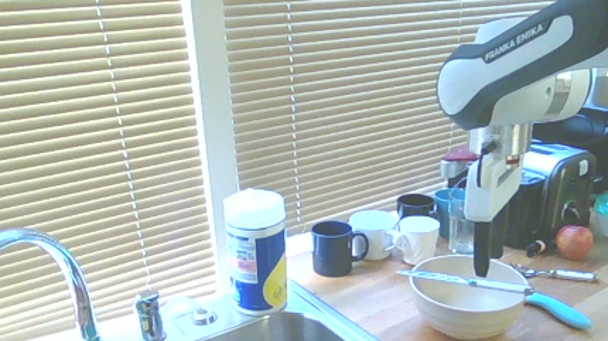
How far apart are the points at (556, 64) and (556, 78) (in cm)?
13.3
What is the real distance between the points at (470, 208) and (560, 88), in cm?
18.1
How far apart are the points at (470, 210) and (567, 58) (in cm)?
26.7
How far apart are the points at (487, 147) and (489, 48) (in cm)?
17.8
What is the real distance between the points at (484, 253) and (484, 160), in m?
0.143
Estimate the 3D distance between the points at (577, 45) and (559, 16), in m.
0.036
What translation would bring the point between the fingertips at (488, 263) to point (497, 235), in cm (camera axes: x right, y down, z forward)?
2.1, -4.3, 2.1
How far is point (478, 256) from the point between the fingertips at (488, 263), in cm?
5.9
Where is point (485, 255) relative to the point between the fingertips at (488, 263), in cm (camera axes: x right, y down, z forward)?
-2.5, -1.5, -5.5
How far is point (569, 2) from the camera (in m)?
0.503
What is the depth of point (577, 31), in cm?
49.5
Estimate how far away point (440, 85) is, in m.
0.676
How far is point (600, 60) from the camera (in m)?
0.502
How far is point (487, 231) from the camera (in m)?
0.783
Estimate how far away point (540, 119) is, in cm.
67.8
